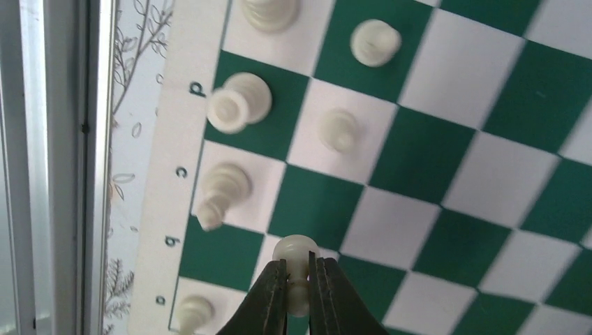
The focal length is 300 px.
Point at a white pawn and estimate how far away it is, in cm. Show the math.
Pixel: (377, 38)
Edges: (355, 29), (392, 56)
Span in the image = √((392 - 355)² + (56 - 29)²) = 46 px
Real span ≈ 1.7 cm
Depth = focal length · real span / span in the image = 300 · 1.7 / 46 = 11.1 cm
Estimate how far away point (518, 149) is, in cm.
12.7
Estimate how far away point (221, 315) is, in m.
0.160
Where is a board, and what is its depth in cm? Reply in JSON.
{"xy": [447, 212], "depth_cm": 13.8}
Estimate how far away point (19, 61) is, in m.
0.118
